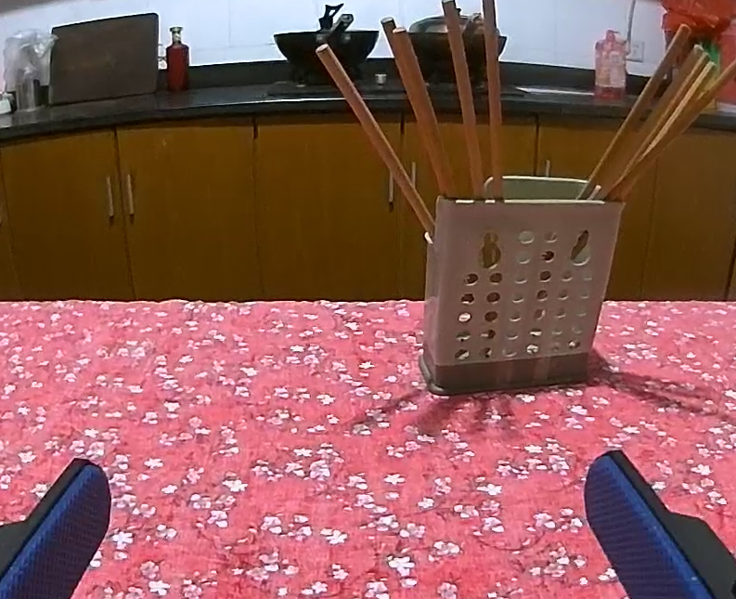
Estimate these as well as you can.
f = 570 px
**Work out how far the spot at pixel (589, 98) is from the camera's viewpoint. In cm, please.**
That's 166.7 centimetres.

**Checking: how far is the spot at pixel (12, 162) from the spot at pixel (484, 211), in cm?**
Roughly 150.0 centimetres in a straight line.

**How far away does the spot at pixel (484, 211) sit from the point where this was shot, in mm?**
That's 349 millimetres.

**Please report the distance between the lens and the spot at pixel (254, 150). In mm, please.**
I'd estimate 1423 millimetres.

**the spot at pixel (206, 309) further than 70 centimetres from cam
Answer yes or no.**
no

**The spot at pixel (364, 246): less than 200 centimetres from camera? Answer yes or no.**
yes

